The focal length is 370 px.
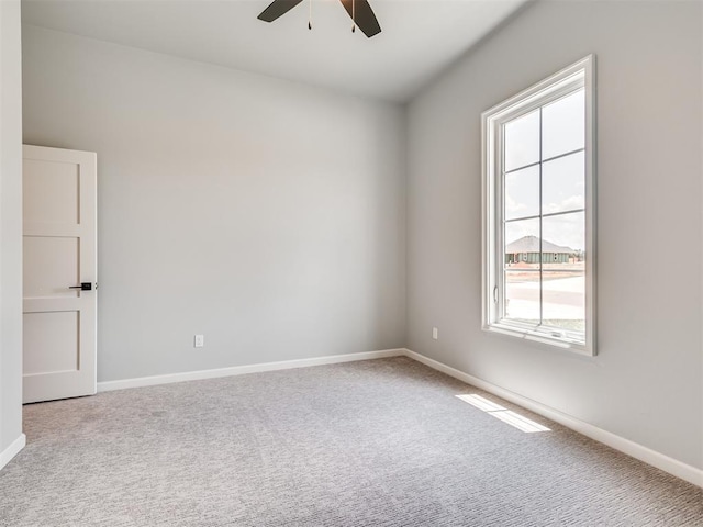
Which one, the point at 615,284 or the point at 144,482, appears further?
the point at 615,284

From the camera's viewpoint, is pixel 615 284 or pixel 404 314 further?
pixel 404 314

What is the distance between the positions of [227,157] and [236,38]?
1065 mm

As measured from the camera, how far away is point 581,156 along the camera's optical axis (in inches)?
100

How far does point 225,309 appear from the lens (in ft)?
12.3

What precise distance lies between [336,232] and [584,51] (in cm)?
272

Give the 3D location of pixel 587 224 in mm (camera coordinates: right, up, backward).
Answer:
(1545, 256, -2416)

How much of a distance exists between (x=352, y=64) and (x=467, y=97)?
3.89ft

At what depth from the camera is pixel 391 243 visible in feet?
15.0

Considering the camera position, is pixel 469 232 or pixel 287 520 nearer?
pixel 287 520

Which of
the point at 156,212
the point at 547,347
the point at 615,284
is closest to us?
the point at 615,284

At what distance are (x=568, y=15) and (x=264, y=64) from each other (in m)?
2.65

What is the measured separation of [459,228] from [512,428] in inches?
73.5

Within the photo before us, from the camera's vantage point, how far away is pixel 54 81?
125 inches

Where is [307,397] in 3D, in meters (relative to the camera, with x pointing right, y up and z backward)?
(-0.38, -1.15, -3.13)

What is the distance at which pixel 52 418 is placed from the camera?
106 inches

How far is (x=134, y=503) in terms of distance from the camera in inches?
68.9

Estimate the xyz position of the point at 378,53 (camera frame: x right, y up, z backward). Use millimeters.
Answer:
(255, 1991, -3486)

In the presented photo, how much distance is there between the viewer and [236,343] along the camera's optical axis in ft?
12.5

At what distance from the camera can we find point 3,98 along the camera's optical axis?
6.93ft

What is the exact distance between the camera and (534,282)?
296 cm

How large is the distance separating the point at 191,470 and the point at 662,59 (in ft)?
11.4

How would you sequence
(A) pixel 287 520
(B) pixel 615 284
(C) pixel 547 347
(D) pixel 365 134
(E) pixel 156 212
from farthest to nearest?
(D) pixel 365 134 → (E) pixel 156 212 → (C) pixel 547 347 → (B) pixel 615 284 → (A) pixel 287 520
